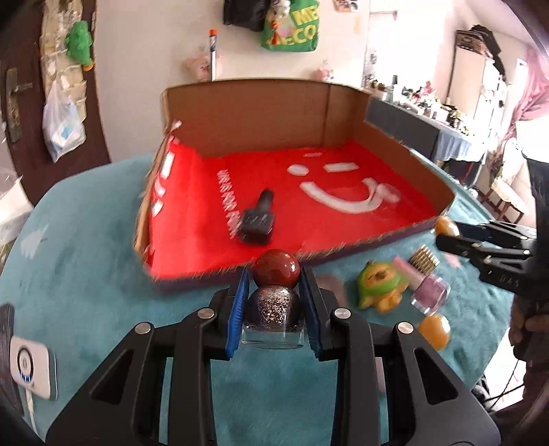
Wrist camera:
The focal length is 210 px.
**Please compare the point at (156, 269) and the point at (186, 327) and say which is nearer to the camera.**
the point at (186, 327)

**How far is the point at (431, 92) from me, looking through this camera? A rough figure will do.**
129 cm

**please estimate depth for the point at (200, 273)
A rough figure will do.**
14 cm

